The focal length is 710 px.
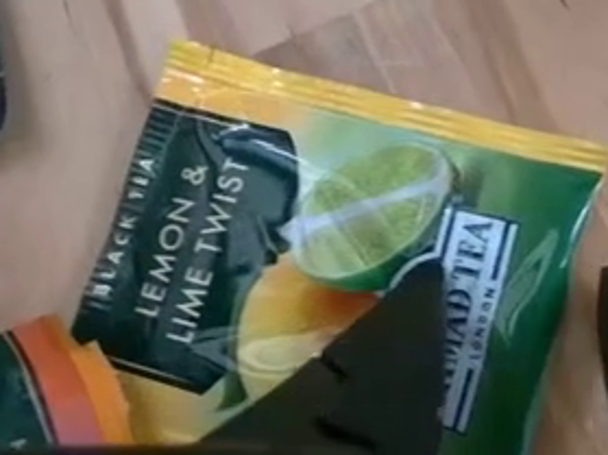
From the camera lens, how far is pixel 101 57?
0.115m

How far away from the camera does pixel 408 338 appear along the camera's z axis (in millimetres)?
80

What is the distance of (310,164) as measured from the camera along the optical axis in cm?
10.5

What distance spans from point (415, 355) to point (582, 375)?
0.105ft

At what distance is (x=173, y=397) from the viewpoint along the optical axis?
10.8 centimetres

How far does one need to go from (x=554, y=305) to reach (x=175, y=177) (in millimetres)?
58

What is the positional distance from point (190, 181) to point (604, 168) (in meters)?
0.060

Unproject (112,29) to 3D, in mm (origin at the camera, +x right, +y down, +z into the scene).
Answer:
(-28, -30, 114)

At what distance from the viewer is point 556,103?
0.097m

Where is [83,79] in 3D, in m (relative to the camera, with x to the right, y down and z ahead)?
(-0.032, -0.023, 0.115)

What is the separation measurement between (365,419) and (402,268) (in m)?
0.041

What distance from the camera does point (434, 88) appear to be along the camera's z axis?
102mm

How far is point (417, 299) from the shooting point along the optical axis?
90 mm

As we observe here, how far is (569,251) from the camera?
95 mm

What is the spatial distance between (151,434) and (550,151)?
0.069m

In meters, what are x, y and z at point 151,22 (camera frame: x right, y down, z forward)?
(-0.023, -0.031, 0.113)

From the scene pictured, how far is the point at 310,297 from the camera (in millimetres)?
104
